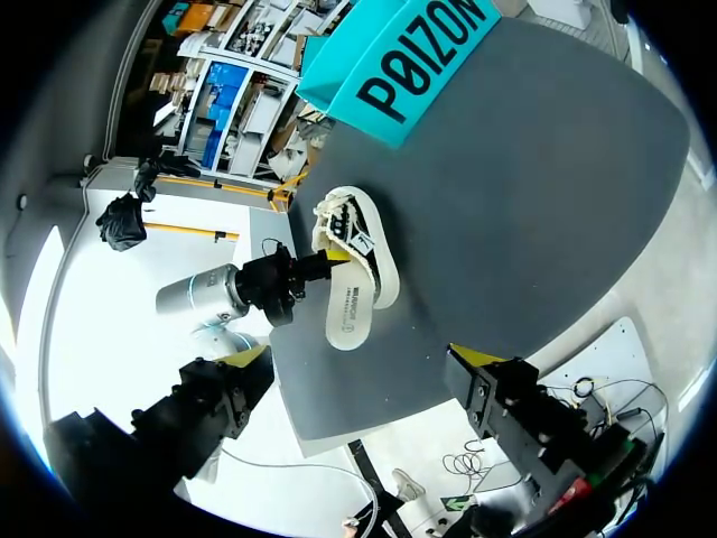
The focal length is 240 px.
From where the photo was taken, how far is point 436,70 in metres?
0.275

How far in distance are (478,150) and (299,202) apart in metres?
0.557

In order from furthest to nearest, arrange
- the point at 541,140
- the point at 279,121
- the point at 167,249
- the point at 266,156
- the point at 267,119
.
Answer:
1. the point at 266,156
2. the point at 279,121
3. the point at 267,119
4. the point at 167,249
5. the point at 541,140

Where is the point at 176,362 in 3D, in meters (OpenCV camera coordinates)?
(-1.206, 0.622, 1.088)

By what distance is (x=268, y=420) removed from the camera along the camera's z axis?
120.6 cm

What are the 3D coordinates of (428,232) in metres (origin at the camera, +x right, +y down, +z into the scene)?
(0.098, -0.050, 0.334)

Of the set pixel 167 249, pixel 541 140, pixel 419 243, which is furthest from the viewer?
pixel 167 249

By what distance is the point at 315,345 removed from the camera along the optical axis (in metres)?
0.557

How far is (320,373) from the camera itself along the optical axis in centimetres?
53.3

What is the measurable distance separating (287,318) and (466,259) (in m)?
0.276

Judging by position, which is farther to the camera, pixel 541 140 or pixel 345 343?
pixel 345 343

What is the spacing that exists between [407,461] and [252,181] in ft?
9.365

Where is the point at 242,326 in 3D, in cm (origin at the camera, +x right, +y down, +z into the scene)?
(-40.0, 20.0, 70.4)

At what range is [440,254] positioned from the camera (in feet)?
1.036

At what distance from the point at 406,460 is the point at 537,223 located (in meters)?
1.598

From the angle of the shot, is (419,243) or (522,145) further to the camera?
(419,243)

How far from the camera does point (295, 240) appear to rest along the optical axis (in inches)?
27.49

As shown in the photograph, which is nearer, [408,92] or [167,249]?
[408,92]

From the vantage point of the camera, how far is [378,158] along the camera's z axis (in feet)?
1.419

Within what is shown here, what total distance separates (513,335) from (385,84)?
1.279 ft

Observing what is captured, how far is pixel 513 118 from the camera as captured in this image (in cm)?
22.3

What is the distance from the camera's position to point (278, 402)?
4.284ft

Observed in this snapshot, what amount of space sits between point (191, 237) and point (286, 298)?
2.038 m
